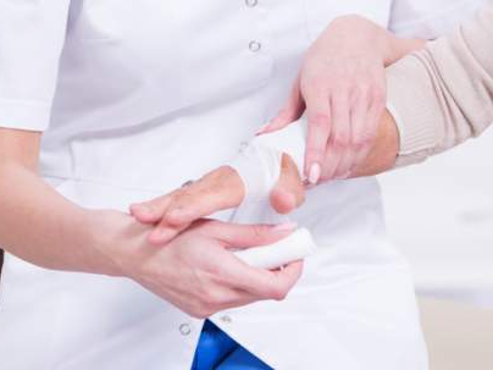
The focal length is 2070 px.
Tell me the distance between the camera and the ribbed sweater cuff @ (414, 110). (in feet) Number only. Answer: 6.2
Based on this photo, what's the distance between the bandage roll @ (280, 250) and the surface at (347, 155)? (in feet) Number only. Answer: 0.7
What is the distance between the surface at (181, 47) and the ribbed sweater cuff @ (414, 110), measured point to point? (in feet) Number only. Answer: 0.7
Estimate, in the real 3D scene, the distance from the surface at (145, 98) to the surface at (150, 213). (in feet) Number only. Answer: 0.6
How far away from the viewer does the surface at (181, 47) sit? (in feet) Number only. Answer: 5.9
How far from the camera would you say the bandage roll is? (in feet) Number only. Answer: 5.3
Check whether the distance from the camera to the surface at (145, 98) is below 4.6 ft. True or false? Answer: False.
